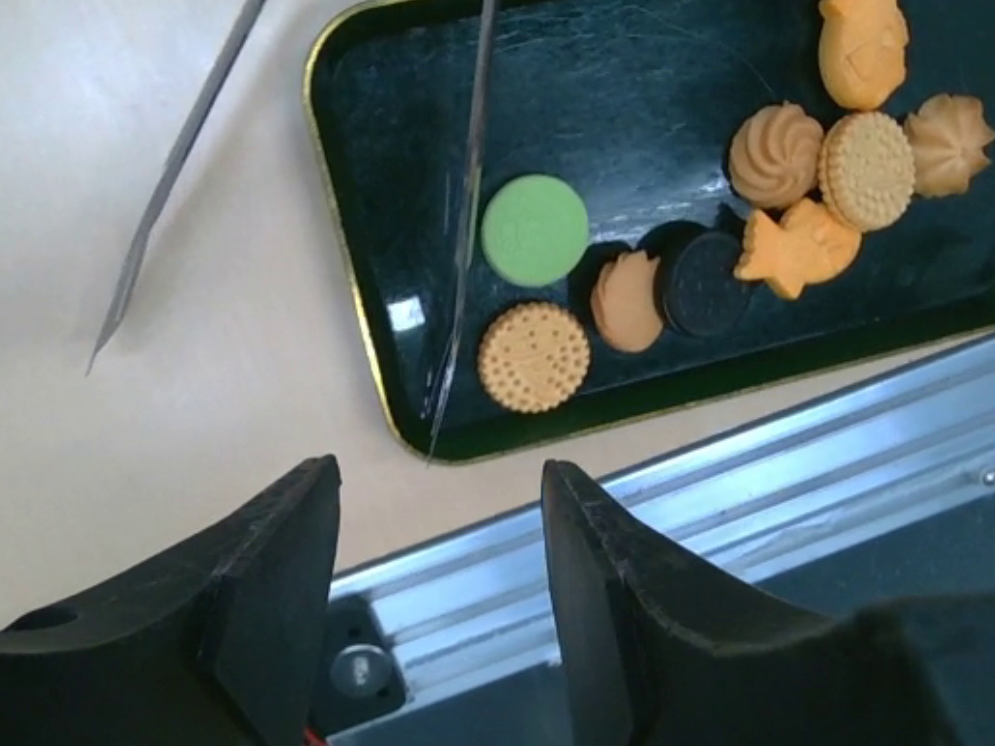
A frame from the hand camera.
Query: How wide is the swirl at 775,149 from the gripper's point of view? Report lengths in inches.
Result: 1.3 inches.
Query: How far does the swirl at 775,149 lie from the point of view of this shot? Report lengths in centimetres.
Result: 30.5 centimetres.
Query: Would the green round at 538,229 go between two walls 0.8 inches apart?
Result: No.
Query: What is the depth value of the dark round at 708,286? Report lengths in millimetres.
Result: 313 millimetres.
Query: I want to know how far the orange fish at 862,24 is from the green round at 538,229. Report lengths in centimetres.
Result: 14.8 centimetres.
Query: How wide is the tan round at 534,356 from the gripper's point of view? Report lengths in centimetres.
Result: 4.8 centimetres.
